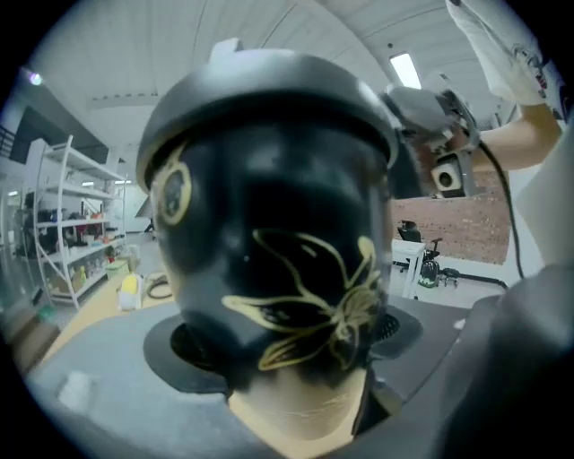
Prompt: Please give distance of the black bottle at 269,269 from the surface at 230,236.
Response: ~1.7 inches

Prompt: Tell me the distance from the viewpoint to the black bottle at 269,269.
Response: ~4.3 inches

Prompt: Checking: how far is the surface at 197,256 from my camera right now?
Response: ~4.5 inches

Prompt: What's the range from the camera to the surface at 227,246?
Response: ~4.4 inches

